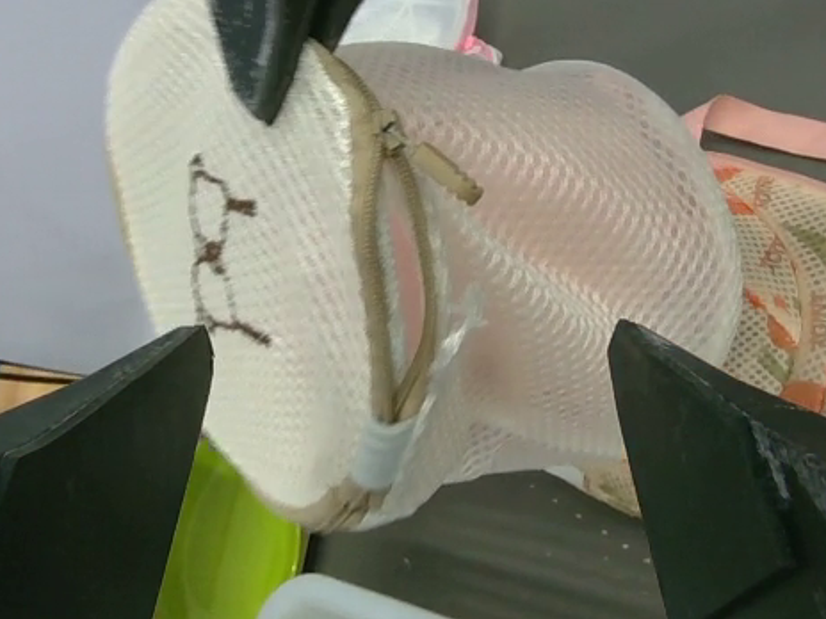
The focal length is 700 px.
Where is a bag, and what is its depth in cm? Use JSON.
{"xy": [412, 324], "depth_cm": 15.4}
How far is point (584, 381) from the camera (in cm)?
18.8
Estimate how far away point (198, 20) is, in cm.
18.3
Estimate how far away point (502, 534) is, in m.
0.375
